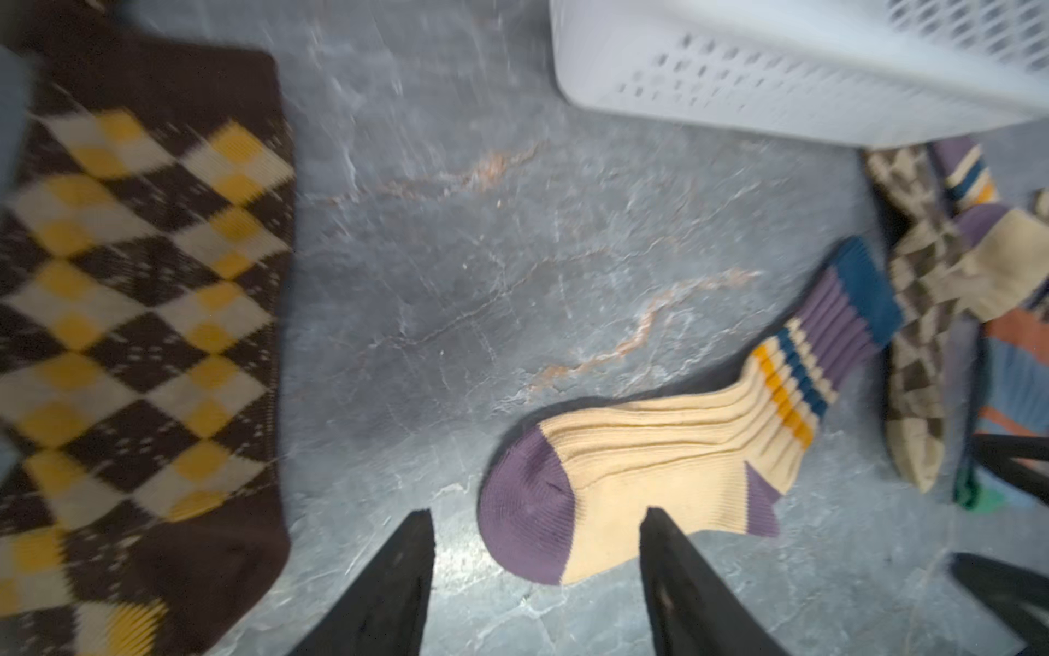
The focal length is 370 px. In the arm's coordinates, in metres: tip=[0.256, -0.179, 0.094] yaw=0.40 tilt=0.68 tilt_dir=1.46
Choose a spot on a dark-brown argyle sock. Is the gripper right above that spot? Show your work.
Dark-brown argyle sock: at (147, 222)
Going straight down, the gripper lands at: (466, 460)
Gap right in the image ≈ -0.113 m
Gap up in the image ≈ 0.086 m
Image right, in the arm's axes = (cos(yaw), sin(yaw)) = (cos(0.40), sin(0.40)) = (0.921, 0.389)
Image up, in the arm's axes = (-sin(yaw), cos(yaw)) = (-0.389, 0.921)
Move = gap right × image right + gap up × image up = -0.113 × (0.921, 0.389) + 0.086 × (-0.389, 0.921) = (-0.138, 0.035) m
Goal = tip + move = (0.256, -0.179) + (-0.138, 0.035) = (0.118, -0.144) m
Length of the move = √((-0.138)² + 0.035²) = 0.142 m
Lined up (within 0.02 m)? 0.142 ≥ 0.02, so no
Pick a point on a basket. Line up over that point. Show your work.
Basket: at (697, 48)
Going straight down, the gripper lands at: (466, 460)
Gap right in the image ≈ 0.071 m
Gap up in the image ≈ 0.151 m
Image right, in the arm's axes = (cos(yaw), sin(yaw)) = (cos(0.40), sin(0.40)) = (0.921, 0.389)
Image up, in the arm's axes = (-sin(yaw), cos(yaw)) = (-0.389, 0.921)
Move = gap right × image right + gap up × image up = 0.071 × (0.921, 0.389) + 0.151 × (-0.389, 0.921) = (0.007, 0.167) m
Goal = tip + move = (0.256, -0.179) + (0.007, 0.167) = (0.263, -0.012) m
Length of the move = √(0.007² + 0.167²) = 0.167 m
Lined up before moving (within 0.02 m)? 0.167 ≥ 0.02, so no
